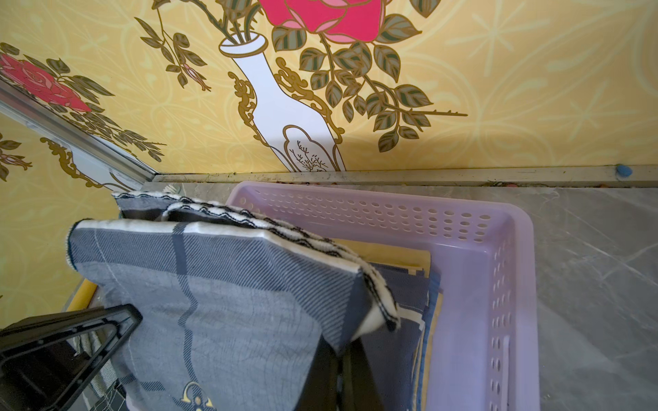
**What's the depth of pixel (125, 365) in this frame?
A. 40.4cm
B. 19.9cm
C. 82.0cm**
B

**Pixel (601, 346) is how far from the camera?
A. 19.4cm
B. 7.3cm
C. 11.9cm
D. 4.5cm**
A

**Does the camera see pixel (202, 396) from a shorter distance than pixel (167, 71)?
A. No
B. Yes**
B

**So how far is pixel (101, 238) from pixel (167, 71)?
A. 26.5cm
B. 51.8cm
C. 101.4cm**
A

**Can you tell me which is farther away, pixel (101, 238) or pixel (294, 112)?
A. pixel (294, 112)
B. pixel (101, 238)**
A

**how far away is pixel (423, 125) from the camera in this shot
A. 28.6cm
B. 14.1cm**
A

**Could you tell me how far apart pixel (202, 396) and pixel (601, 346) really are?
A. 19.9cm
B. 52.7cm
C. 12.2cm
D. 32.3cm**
D

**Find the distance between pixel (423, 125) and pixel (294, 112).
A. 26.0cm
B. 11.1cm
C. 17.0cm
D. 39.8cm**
C

